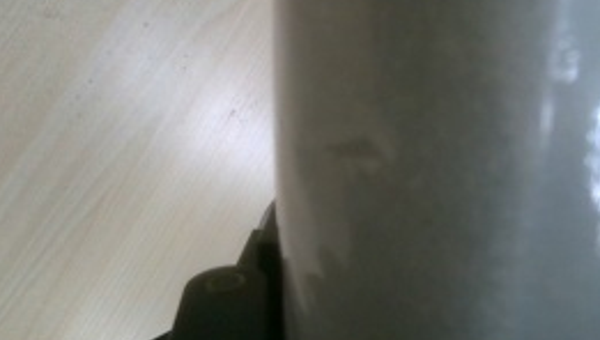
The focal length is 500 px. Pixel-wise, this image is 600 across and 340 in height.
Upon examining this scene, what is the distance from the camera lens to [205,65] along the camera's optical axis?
29.2 centimetres

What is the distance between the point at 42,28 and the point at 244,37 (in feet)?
0.454

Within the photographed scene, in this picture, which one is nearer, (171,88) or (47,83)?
(47,83)

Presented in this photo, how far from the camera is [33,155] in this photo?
220mm

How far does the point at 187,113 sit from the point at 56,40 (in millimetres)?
107

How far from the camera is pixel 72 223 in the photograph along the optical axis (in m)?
0.264

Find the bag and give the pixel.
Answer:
(479,122)

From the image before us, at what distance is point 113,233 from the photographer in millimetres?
300

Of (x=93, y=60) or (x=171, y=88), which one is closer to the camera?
(x=93, y=60)

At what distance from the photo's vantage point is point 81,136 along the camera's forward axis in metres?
0.239

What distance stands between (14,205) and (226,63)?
13.8 centimetres

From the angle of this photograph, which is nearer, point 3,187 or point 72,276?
point 3,187

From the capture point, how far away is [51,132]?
22.1 cm

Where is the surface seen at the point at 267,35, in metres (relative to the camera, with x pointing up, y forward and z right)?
(0.090, 0.338, -0.020)

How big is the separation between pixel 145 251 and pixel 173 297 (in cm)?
9.7

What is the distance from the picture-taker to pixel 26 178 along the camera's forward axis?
224mm

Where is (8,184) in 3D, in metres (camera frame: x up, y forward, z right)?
(-0.006, 0.217, -0.116)

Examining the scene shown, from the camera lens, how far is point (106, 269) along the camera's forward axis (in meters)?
0.313
